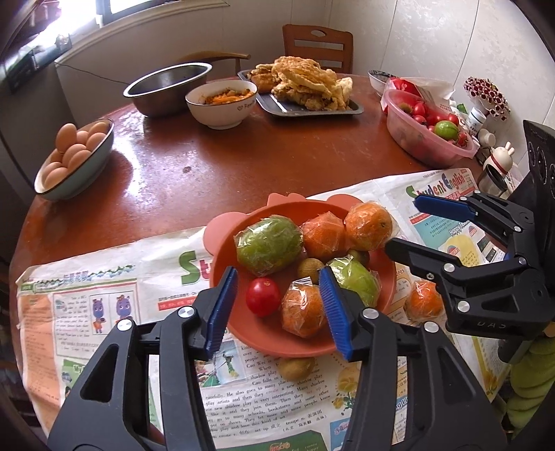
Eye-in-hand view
- What's the camera depth reading for the longan near column 297, row 368?
- Around 12.3 cm.
- What's the camera depth reading for the orange bowl near column 222, row 257?
- Around 16.7 cm.
- What's the camera depth reading for the spot at column 350, row 301?
- Around 8.6 cm.
- What's the camera depth reading for the spot at column 340, row 269?
- Around 15.5 cm.
- What's the camera depth reading for the spot at column 351, row 303?
- Around 8.5 cm.
- What's the camera depth reading for the spot at column 261, row 77?
- Around 39.5 cm.
